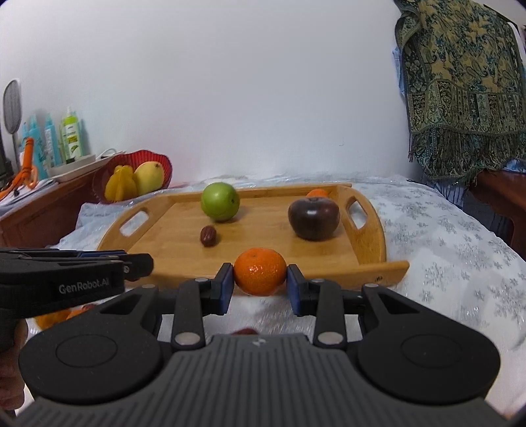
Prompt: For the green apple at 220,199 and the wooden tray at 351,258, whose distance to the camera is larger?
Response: the green apple

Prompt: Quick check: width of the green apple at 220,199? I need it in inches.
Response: 2.3 inches

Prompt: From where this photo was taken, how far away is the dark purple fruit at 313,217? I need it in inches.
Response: 11.1 inches

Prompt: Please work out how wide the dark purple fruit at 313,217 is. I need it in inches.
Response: 2.4 inches

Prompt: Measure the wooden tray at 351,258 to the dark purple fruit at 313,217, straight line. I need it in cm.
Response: 6.6 centimetres

